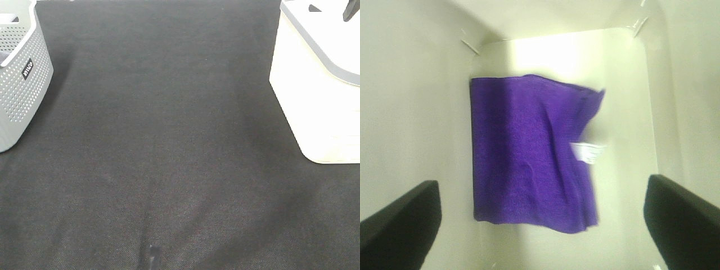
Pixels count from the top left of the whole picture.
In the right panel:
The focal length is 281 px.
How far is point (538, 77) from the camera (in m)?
0.35
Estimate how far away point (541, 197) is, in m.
0.34
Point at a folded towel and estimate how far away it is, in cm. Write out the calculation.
Pixel: (532, 155)
Opposite edges: (529, 223), (538, 75)
Size in pixels = √((538 - 529)² + (223 - 75)²) = 148 px
Actual size ≈ 18.3 cm
Distance from the camera = focal length × actual size / size in pixels = 281 × 18.3 / 148 = 34.7 cm
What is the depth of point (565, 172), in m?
0.34
